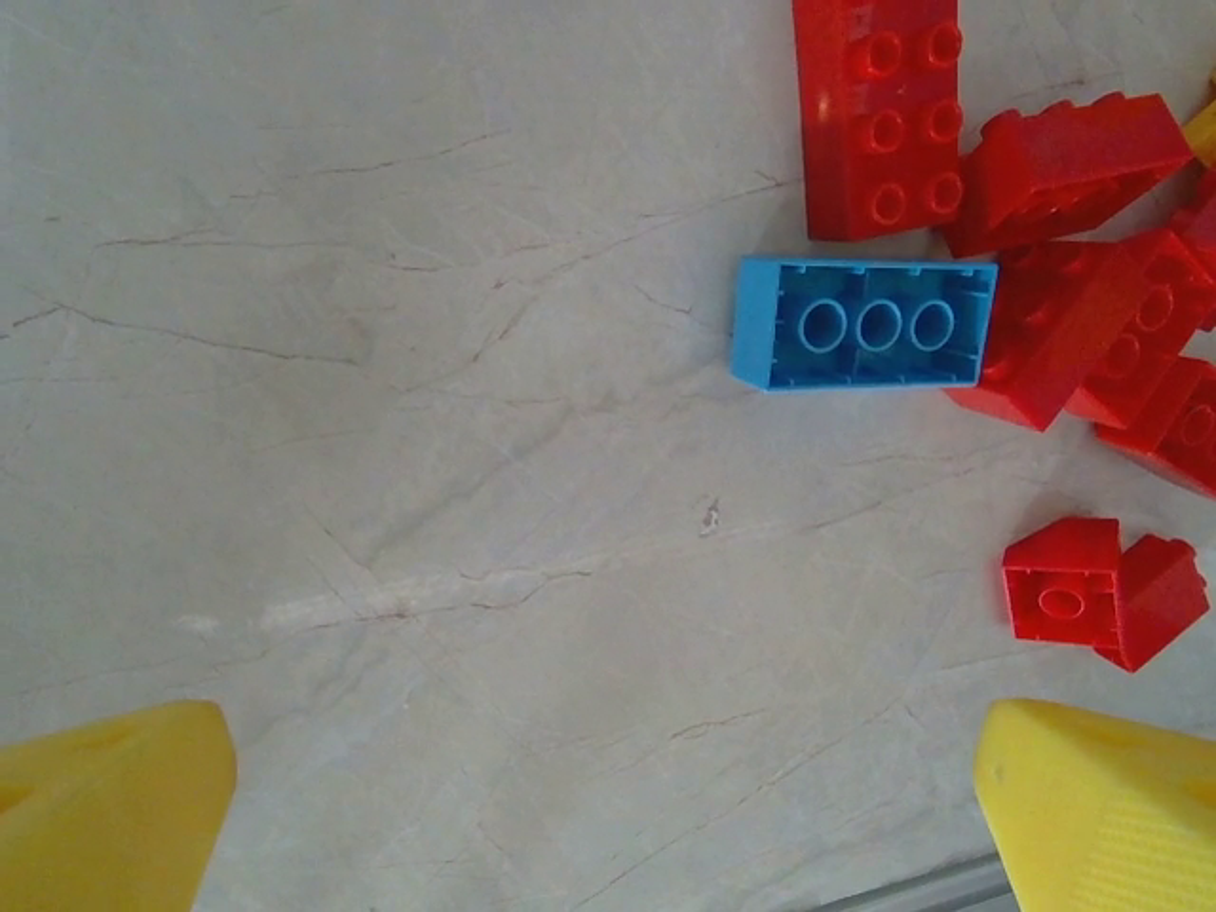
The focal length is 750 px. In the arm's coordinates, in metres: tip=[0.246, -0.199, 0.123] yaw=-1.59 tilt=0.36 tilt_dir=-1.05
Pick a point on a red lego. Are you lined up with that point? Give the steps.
Red lego: pixel (876, 57)
Where the gripper would land: (470, 491)
Offset right in the image ≈ 0.092 m
Offset up in the image ≈ 0.100 m
Image right, in the arm's axes = (cos(yaw), sin(yaw)) = (cos(-1.59), sin(-1.59)) = (-0.019, -1.000)
Image up, in the arm's axes = (-sin(yaw), cos(yaw)) = (1.000, -0.019)
Move = offset right × image right + offset up × image up = 0.092 × (-0.019, -1.000) + 0.100 × (1.000, -0.019) = (0.098, -0.094) m
New position = tip + move = (0.246, -0.199) + (0.098, -0.094) = (0.344, -0.293) m
Length of the move = √(0.098² + (-0.094)²) = 0.136 m
Lined up (within 0.02 m)? 0.136 ≥ 0.02, so no
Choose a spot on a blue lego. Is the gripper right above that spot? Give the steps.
Blue lego: pixel (821, 323)
Where the gripper would land: (470, 491)
Offset right in the image ≈ 0.086 m
Offset up in the image ≈ 0.041 m
Image right, in the arm's axes = (cos(yaw), sin(yaw)) = (cos(-1.59), sin(-1.59)) = (-0.019, -1.000)
Image up, in the arm's axes = (-sin(yaw), cos(yaw)) = (1.000, -0.019)
Move = offset right × image right + offset up × image up = 0.086 × (-0.019, -1.000) + 0.041 × (1.000, -0.019) = (0.039, -0.087) m
New position = tip + move = (0.246, -0.199) + (0.039, -0.087) = (0.285, -0.286) m
Length of the move = √(0.039² + (-0.087)²) = 0.095 m
Lined up (within 0.02 m)? 0.095 ≥ 0.02, so no
